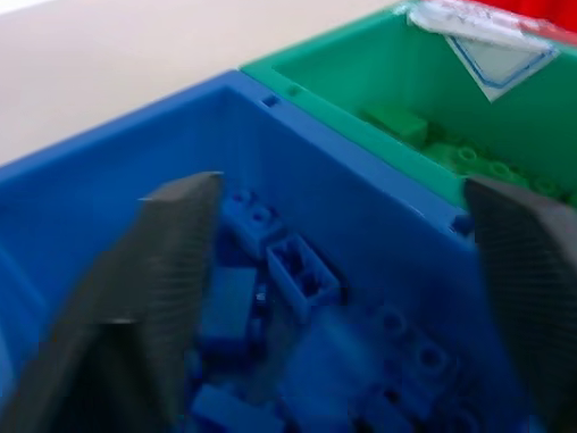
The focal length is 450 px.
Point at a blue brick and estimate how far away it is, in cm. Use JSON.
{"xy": [254, 223], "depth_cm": 19.8}
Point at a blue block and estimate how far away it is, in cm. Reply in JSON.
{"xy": [302, 276], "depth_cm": 18.1}
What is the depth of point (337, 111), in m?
0.170
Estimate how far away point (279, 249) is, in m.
0.190
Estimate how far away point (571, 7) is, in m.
0.316
